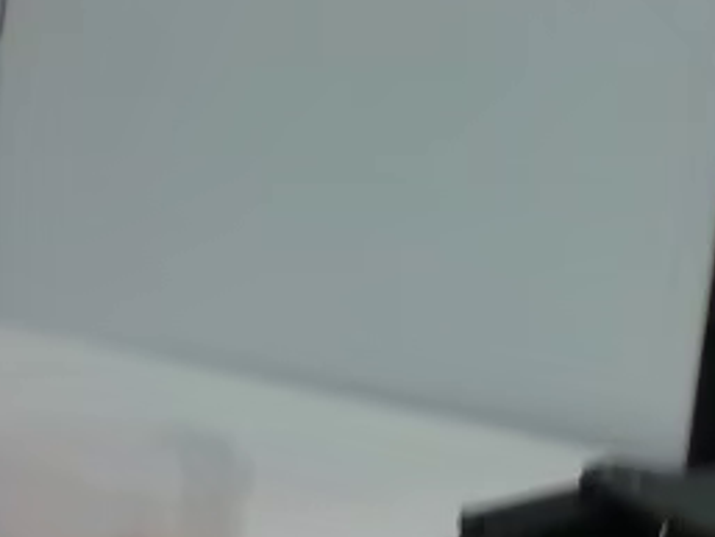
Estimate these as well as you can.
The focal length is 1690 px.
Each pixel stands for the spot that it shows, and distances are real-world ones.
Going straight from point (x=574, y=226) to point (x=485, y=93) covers 77 mm.
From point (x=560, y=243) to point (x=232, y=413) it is 181 mm.
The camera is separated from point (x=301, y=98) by 855 mm.
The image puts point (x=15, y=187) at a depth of 911 mm.
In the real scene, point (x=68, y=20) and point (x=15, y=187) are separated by 96 mm, point to point.
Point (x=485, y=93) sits 825 mm from the camera.
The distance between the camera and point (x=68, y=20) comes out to 892 mm.
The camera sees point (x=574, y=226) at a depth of 819 mm.
